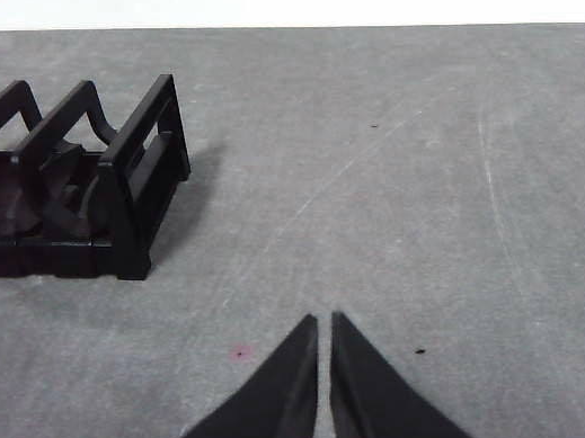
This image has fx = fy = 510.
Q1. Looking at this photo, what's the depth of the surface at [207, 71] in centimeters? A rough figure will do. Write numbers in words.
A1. Fifty-five centimetres.

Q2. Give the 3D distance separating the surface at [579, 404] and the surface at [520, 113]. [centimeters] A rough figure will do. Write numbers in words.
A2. Thirty centimetres.

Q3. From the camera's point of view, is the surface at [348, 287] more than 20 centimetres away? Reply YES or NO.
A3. YES.

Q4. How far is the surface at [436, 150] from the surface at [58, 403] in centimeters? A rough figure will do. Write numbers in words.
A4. Thirty-one centimetres.

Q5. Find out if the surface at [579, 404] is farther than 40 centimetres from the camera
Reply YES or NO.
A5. NO.

